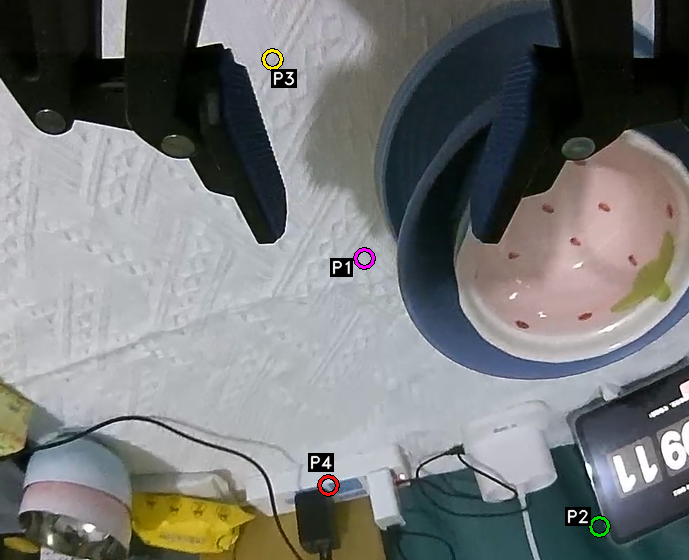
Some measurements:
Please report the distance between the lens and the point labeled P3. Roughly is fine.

0.20 m

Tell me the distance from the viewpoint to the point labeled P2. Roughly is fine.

0.42 m

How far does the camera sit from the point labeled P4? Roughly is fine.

0.45 m

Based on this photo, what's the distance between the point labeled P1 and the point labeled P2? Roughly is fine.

0.45 m

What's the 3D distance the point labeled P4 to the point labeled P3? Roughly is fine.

0.42 m

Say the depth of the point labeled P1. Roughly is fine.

0.28 m

